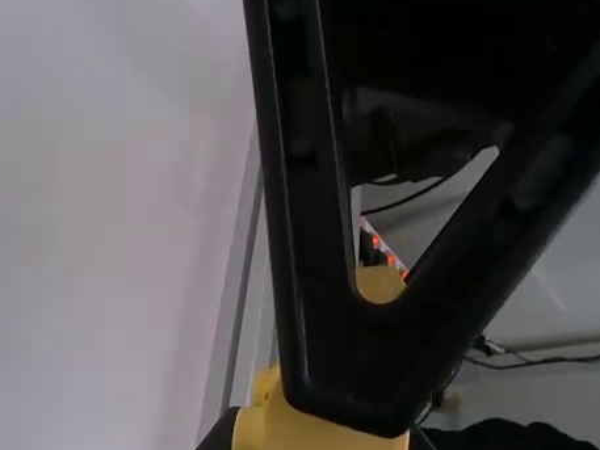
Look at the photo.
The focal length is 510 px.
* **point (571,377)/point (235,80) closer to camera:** Point (235,80)
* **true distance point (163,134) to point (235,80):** 4.6 inches
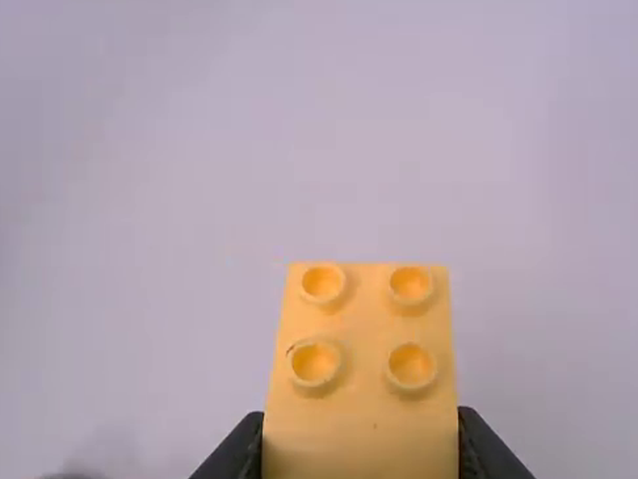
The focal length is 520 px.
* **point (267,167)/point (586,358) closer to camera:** Point (586,358)
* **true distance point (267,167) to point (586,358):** 7.5 inches
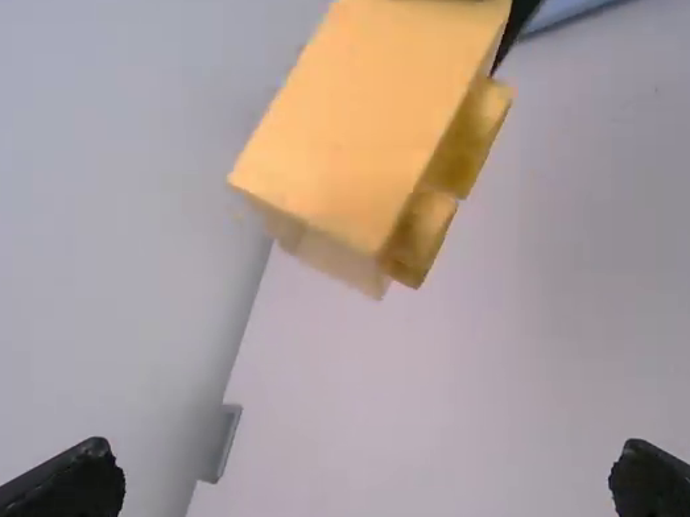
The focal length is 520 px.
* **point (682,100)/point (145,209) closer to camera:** Point (682,100)
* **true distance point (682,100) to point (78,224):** 17.2 inches
